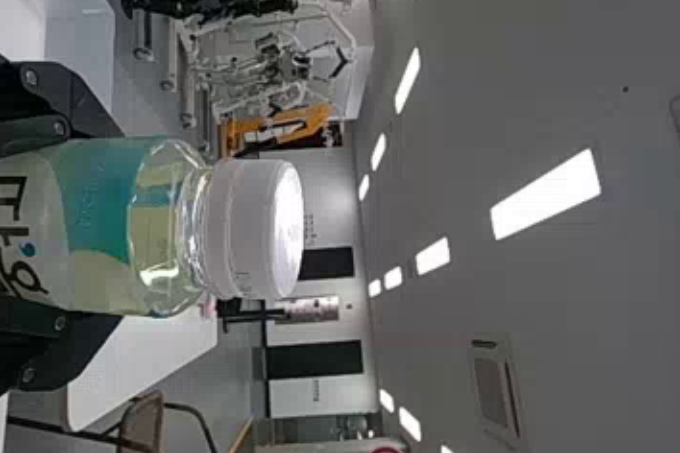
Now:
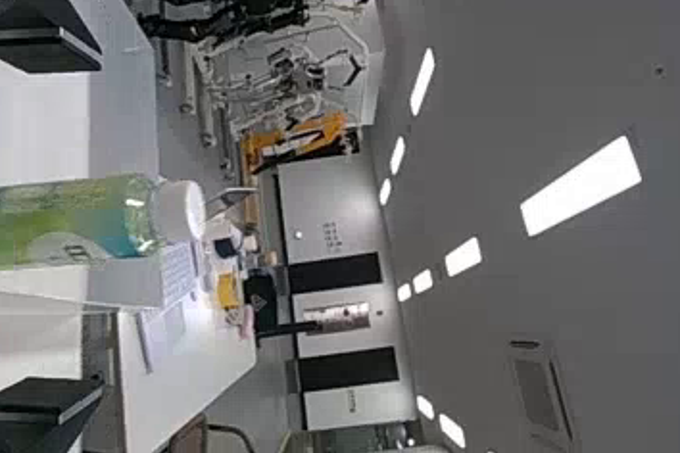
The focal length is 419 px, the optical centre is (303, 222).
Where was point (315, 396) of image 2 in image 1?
[280, 384]
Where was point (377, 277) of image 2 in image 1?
[349, 271]
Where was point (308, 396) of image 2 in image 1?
[273, 384]
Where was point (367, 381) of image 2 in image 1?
[333, 372]
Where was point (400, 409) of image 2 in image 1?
[362, 401]
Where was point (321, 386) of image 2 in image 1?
[287, 375]
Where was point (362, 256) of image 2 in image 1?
[336, 249]
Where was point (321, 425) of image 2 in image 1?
[284, 413]
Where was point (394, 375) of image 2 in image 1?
[359, 367]
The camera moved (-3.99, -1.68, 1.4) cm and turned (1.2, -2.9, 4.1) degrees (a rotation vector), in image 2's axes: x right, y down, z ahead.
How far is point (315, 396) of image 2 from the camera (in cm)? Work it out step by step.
Same point in image 1: (280, 384)
Lens distortion: small
With the camera's turn undone = (280, 384) rotated by (-1.2, 2.9, -4.1) degrees = (313, 395)
Shift in x = 313 − 315 = -2 px, too small to triangulate
Depth by eye ≈ 707.3 cm
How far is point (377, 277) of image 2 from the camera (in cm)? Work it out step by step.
Same point in image 1: (349, 271)
Lens distortion: small
With the camera's turn undone = (349, 271) rotated by (-1.2, 2.9, -4.1) degrees = (374, 276)
Shift in x = 374 − 377 = -3 px, too small to triangulate
Depth by eye ≈ 727.2 cm
